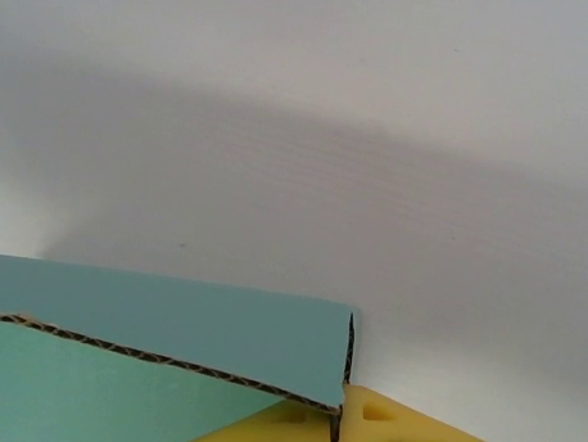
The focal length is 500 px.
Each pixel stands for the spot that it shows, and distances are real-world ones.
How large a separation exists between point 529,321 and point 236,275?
121mm

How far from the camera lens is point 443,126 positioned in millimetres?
217

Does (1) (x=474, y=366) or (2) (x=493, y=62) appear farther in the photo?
(2) (x=493, y=62)

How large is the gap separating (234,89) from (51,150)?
0.094m

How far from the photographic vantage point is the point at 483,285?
198 millimetres

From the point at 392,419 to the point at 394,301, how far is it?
12.9cm

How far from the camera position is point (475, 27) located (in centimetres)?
22.6

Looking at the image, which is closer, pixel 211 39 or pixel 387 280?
pixel 387 280

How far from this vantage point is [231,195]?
0.227m

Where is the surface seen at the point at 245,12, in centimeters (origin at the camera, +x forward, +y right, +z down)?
(25.1, -2.4, -10.4)

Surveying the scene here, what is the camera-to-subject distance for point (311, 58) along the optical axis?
0.779ft

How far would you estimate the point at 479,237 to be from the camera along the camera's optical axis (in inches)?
7.99

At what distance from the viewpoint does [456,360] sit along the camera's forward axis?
0.632 feet

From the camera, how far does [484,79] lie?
0.720ft

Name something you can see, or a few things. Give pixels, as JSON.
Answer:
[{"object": "box", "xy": [134, 324]}]

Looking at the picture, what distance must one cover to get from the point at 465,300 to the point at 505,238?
0.031m

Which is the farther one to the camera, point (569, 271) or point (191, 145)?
point (191, 145)

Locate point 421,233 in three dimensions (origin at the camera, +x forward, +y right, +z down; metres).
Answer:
(0.208, 0.054, 0.005)
